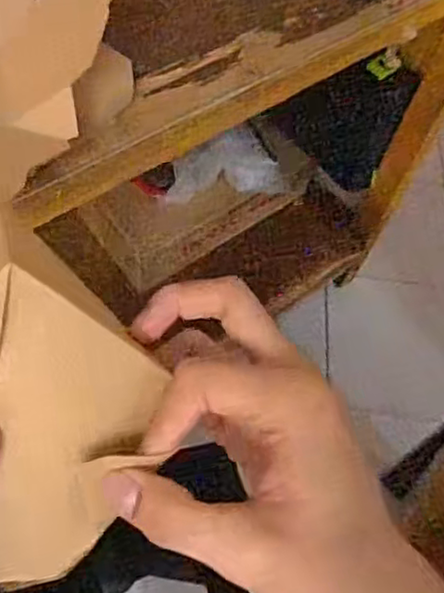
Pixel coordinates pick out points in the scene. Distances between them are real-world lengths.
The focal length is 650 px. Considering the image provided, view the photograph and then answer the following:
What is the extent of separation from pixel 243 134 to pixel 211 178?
0.096 m

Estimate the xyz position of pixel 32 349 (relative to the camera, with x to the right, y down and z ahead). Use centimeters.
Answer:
(-6.8, 1.9, 23.4)

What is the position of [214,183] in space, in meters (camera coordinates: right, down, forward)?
(-0.013, -0.200, 1.143)

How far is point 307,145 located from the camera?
3.819ft

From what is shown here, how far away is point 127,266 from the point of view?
1.154 meters

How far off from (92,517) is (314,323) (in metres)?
1.108

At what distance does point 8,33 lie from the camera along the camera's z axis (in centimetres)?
50.5

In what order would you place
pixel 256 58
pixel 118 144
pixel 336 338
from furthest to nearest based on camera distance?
pixel 336 338 > pixel 256 58 > pixel 118 144

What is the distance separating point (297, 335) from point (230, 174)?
14.82 inches

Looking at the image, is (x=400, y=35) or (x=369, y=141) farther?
(x=369, y=141)

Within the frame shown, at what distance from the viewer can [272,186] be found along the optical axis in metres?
1.216

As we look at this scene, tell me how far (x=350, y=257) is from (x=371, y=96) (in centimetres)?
35.3

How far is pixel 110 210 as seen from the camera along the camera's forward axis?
44.45 inches

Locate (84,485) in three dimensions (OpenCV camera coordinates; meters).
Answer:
(-0.052, 0.071, 0.256)

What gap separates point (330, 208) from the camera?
1.249m

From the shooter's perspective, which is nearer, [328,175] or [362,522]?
[362,522]

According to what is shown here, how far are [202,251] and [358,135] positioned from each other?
0.337 metres

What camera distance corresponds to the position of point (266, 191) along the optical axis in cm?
121.1

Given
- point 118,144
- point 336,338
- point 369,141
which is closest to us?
point 118,144

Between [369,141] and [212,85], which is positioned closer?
[212,85]

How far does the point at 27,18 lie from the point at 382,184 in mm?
772

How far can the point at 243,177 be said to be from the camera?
3.831 ft

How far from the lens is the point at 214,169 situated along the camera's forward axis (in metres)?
1.131
